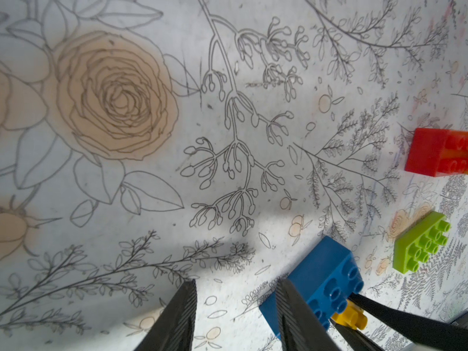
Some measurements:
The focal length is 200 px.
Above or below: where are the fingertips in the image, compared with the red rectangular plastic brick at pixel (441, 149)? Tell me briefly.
The fingertips appear below the red rectangular plastic brick at pixel (441, 149) in the image.
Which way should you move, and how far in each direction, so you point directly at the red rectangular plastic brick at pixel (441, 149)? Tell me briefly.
Roughly 144 millimetres to the right and 42 millimetres up.
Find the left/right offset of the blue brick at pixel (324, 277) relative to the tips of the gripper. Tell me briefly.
Looks like 54 millimetres to the right.
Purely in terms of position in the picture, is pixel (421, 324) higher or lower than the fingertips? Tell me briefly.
Pixel (421, 324) is lower in the picture.
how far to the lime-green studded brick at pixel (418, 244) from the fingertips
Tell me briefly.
My estimate: 189 millimetres.
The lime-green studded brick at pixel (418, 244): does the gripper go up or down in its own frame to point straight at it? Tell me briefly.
Go down.
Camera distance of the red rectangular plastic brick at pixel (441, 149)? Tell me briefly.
Approximately 137 millimetres.
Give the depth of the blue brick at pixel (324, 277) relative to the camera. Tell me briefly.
The blue brick at pixel (324, 277) sits about 117 millimetres away.
